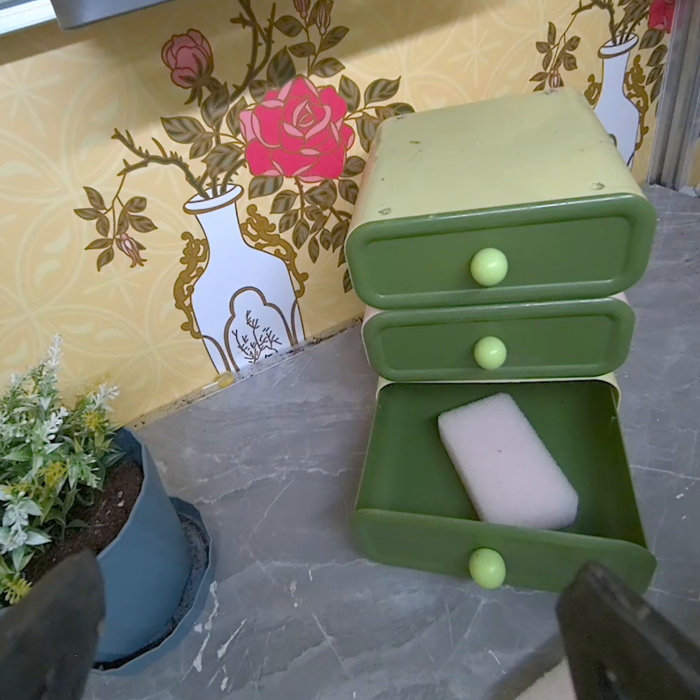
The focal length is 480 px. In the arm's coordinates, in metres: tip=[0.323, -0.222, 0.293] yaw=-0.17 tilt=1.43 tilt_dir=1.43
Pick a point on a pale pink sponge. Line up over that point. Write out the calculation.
Pale pink sponge: at (508, 464)
Where the gripper would land: below the image
Gap right in the image: about 0.094 m
Gap up in the image: about 0.174 m
Image right, in the arm's axes = (cos(yaw), sin(yaw)) = (cos(-0.17), sin(-0.17)) = (0.986, -0.169)
Image up, in the arm's axes = (-sin(yaw), cos(yaw)) = (0.169, 0.986)
Move = gap right * image right + gap up * image up = 0.094 * (0.986, -0.169) + 0.174 * (0.169, 0.986) = (0.122, 0.156) m
Target = tip + move = (0.323, -0.222) + (0.122, 0.156) = (0.445, -0.066) m
Distance to move = sqrt(0.122^2 + 0.156^2) = 0.198 m
Lined up before the move (within 0.02 m)? 0.198 >= 0.02, so no
